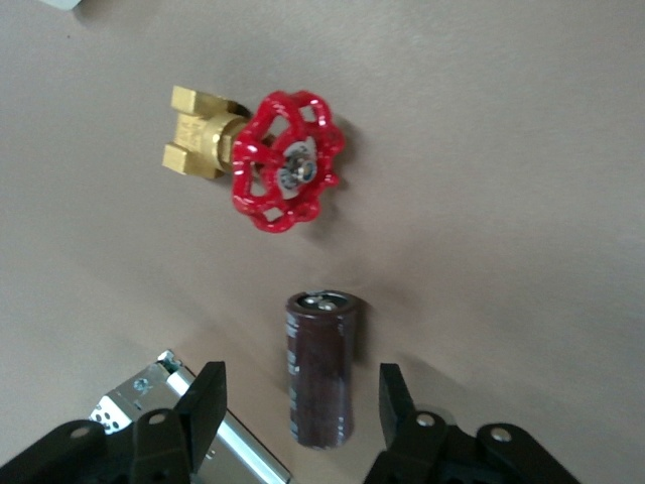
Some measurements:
Q1. The electrolytic capacitor at (x=320, y=365) — depth? In centimeters, please.
A1. 15.4 centimeters

Q2. The surface at (x=274, y=417) — depth? In centimeters, please.
A2. 20.3 centimeters

Q3. The surface at (x=430, y=407) — depth? In centimeters, please.
A3. 17.4 centimeters

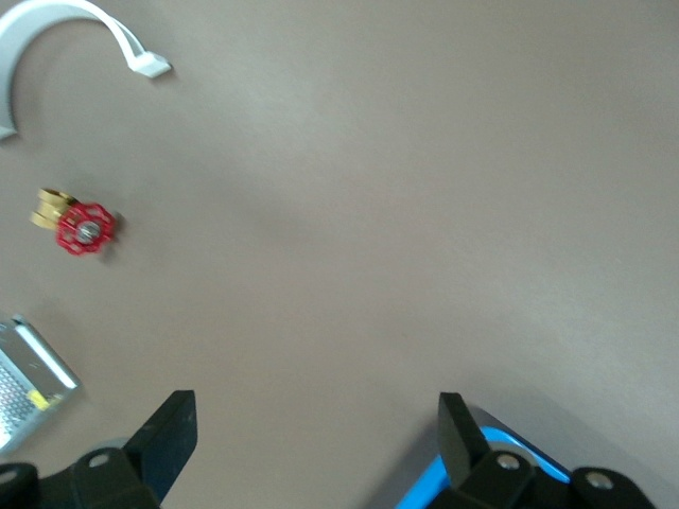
Q4. The valve at (x=83, y=228) — depth? In centimeters, please.
A4. 36.8 centimeters

Q5. The surface at (x=146, y=99) — depth? In centimeters, please.
A5. 39.0 centimeters

Q6. The surface at (x=61, y=92) — depth? In centimeters, please.
A6. 39.9 centimeters

